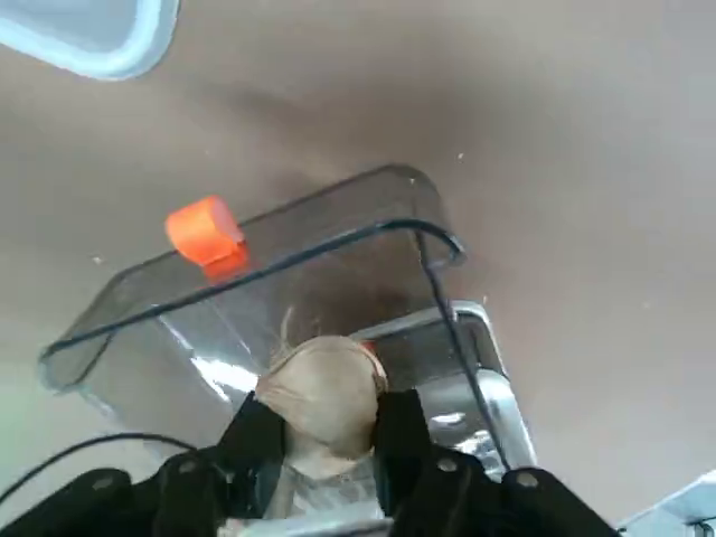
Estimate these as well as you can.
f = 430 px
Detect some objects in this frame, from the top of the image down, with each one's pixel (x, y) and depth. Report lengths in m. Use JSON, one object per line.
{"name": "white plastic container", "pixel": [100, 39], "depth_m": 0.160}
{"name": "silver metal tray", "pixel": [414, 349], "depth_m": 0.222}

